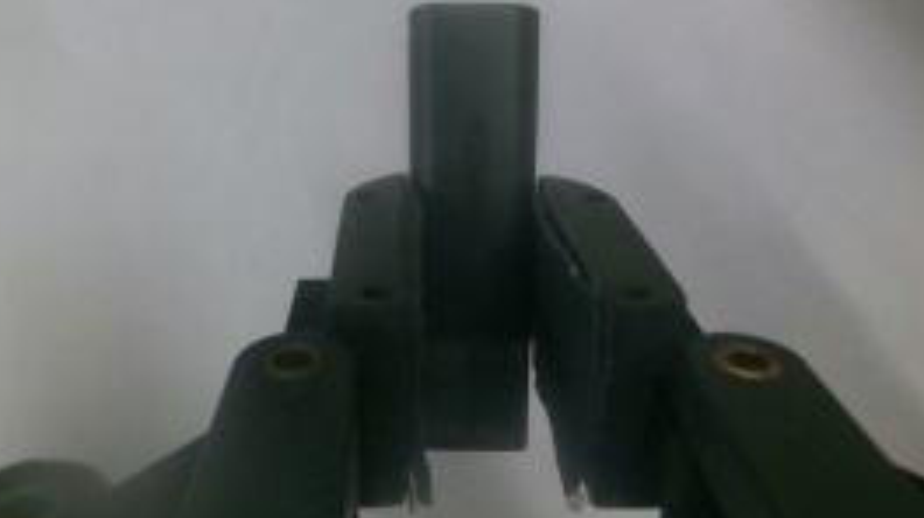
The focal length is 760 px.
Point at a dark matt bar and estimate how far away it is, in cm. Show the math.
Location: (474, 43)
Opposite edges: (474, 5), (474, 446)
Size in the image = 446 − 5 = 441 px
True size ≈ 5.3 cm
Depth = focal length × true size ÷ size in the image = 760 × 5.3 ÷ 441 = 9.1 cm
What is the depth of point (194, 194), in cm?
20.4
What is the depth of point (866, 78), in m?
0.192
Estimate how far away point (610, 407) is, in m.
0.070
